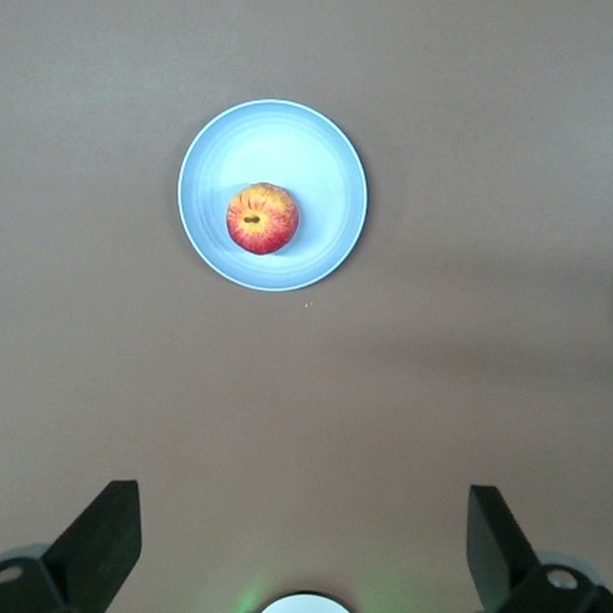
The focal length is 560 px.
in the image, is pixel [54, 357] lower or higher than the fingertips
In the image, pixel [54, 357] appears higher than the fingertips.
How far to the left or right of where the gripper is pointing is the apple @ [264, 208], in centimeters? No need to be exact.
It's 6 centimeters left.
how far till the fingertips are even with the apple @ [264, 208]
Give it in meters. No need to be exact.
That'd be 0.40 meters.
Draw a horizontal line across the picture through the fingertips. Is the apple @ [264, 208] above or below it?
The apple @ [264, 208] appears above the fingertips in the picture.
